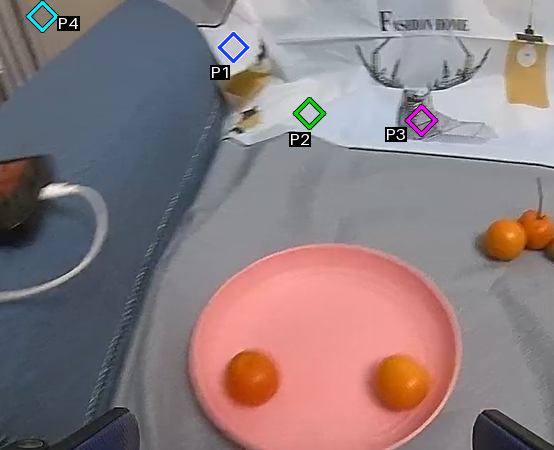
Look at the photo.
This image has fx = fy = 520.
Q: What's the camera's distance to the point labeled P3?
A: About 62.6 cm.
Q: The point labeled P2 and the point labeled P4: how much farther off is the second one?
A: The point labeled P4 sits 30.5 cm further back.
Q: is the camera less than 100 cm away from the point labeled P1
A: yes
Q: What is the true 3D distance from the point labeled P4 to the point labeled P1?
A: It's about 60.7 cm.
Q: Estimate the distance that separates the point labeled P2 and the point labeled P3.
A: Roughly 14.3 cm in a straight line.
